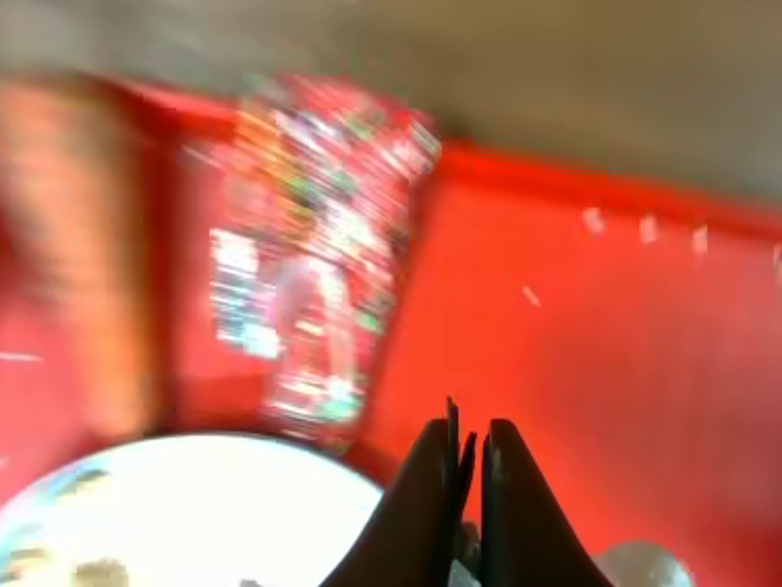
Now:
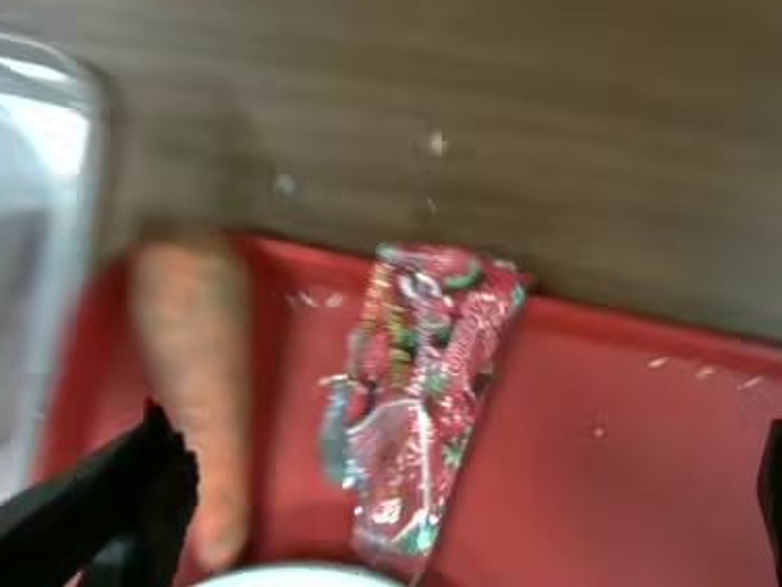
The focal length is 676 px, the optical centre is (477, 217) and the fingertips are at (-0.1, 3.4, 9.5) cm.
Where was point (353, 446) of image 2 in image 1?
[258, 311]
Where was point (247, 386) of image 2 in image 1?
[138, 248]
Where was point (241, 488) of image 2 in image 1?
[142, 356]
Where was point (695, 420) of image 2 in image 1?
[640, 280]
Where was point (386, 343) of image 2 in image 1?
[284, 197]
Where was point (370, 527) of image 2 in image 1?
[283, 397]
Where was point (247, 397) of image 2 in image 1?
[138, 259]
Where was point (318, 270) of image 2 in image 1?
[206, 120]
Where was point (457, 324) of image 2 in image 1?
[360, 174]
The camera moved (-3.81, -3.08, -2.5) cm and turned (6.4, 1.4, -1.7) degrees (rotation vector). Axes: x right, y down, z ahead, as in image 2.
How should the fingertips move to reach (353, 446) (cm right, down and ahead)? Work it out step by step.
Match in image 1: (258, 311)
Lens distortion: small
With the camera's turn undone = (258, 311) rotated by (-6.4, -1.4, 1.7) degrees = (231, 384)
Parallax in x = 231 - 353 = -122 px
Pixels from centre = 231 - 477 = -246 px
Depth = (focal length × move right - pixels from centre × move ahead) / parallax = (676 × (-3.81) - (-246) × (-2.5)) / (-122) = (-2575.56 - 615) / (-122) = -3190.56 / (-122) = 26.2 cm
Right of the camera = (x - centre x) × depth / focal length = (353 - 477) × 26.2 / 676 = -4.8 cm
Down from the camera = (y - centre y) × depth / focal length = (446 - 217) × 26.2 / 676 = 8.9 cm
Offset = (right, down, depth) - fingertips = (-4.8, 8.9, 26.2) - (-0.1, 3.4, 9.5) = (-4.7, 5.5, 16.7) cm
Between the fingers? no
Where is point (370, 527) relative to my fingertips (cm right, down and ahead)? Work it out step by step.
Match in image 1: (283, 397)
Lens distortion: small
With the camera's turn undone = (283, 397) rotated by (-6.4, -1.4, 1.7) degrees = (251, 476)
Parallax in x = 251 - 370 = -119 px
Pixels from centre = 251 - 477 = -226 px
Depth = (focal length × move right - pixels from centre × move ahead) / parallax = (676 × (-3.81) - (-226) × (-2.5)) / (-119) = (-2575.56 - 565) / (-119) = -3140.56 / (-119) = 26.4 cm
Right of the camera = (x - centre x) × depth / focal length = (370 - 477) × 26.4 / 676 = -4.2 cm
Down from the camera = (y - centre y) × depth / focal length = (527 - 217) × 26.4 / 676 = 12.1 cm
Offset = (right, down, depth) - fingertips = (-4.2, 12.1, 26.4) - (-0.1, 3.4, 9.5) = (-4.1, 8.7, 16.9) cm
Between the fingers? no
